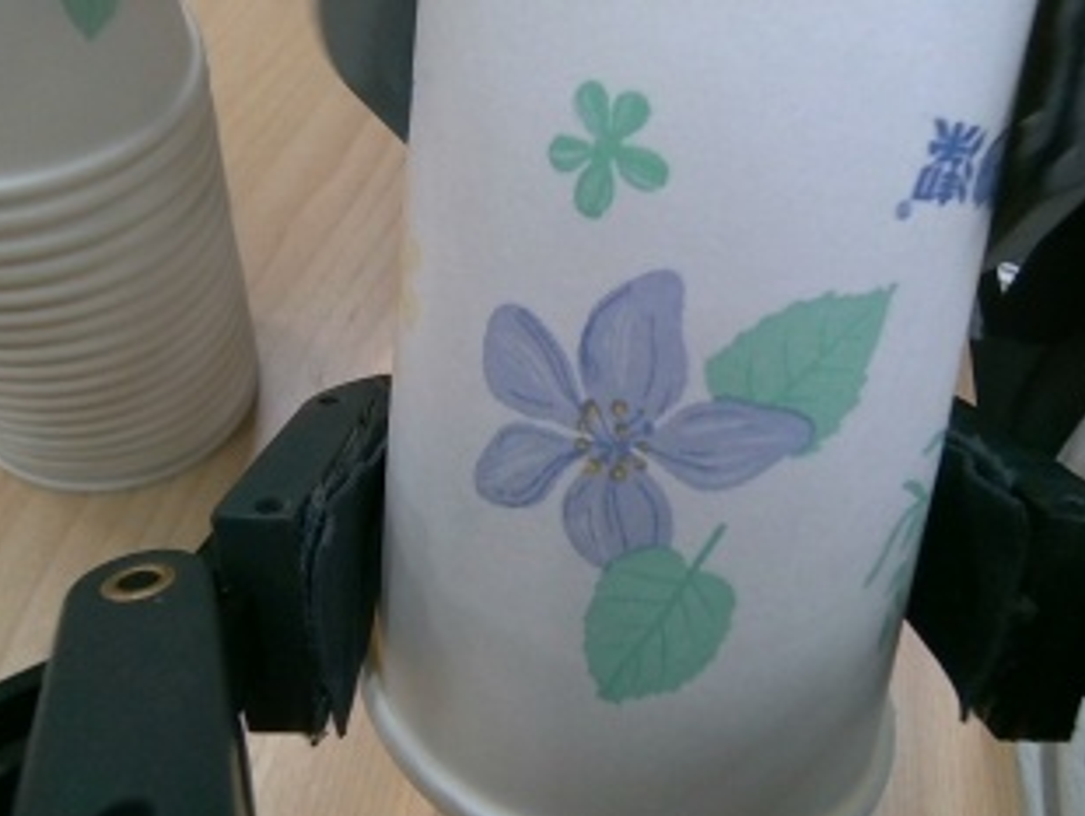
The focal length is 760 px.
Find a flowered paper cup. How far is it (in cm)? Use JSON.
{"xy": [705, 166], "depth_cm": 5.3}
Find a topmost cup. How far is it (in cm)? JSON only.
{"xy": [68, 120], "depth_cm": 11.4}
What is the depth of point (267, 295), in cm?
23.0
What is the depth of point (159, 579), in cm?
6.8
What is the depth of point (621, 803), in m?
0.073
